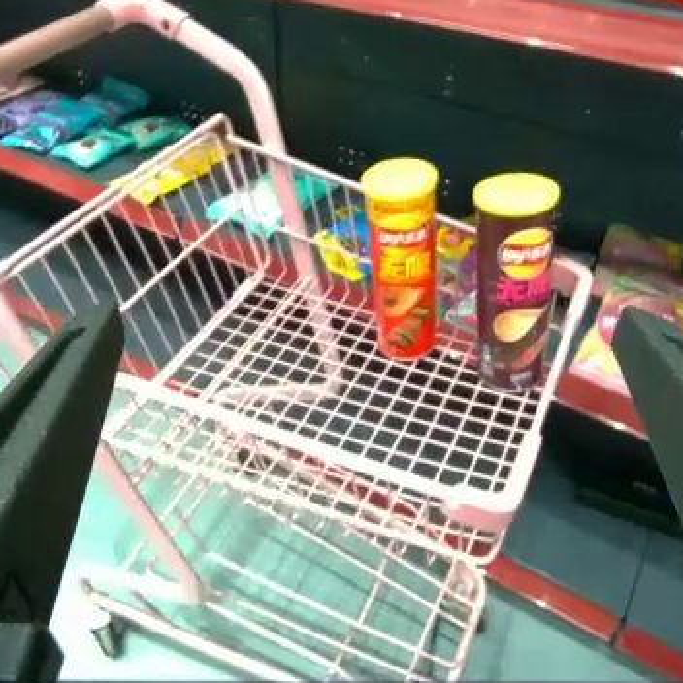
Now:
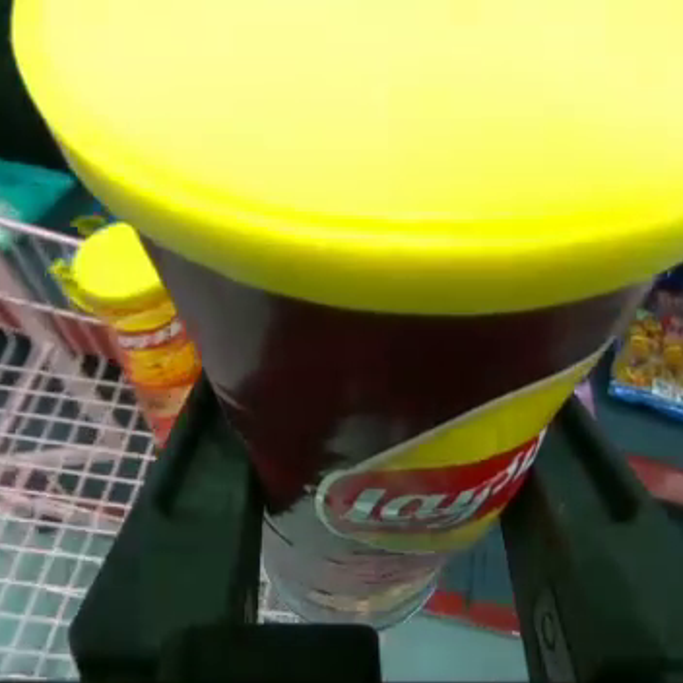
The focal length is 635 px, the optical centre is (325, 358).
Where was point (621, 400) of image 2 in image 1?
out of view
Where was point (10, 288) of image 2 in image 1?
[297, 222]
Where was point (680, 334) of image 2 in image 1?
out of view
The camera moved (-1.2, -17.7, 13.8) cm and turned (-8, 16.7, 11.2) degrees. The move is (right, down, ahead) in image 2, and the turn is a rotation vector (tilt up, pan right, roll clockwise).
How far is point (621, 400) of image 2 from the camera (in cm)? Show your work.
In image 1: out of view, so can't triangulate
Depth ≈ 71.5 cm
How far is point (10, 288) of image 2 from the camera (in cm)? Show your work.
In image 1: (297, 222)
Lens distortion: small
With the camera's turn undone = (297, 222) rotated by (8, -16.7, -11.2) degrees = (60, 142)
Parallax in y = 142 - 288 = -146 px
Pixels from centre = 142 - 358 = -216 px
Depth = (focal length × move down - pixels from centre × move ahead) / parallax = (635 × (-17.7) - (-216) × 13.8) / (-146) = (-11239.5 - (-2980.8)) / (-146) = -8258.7 / (-146) = 56.6 cm
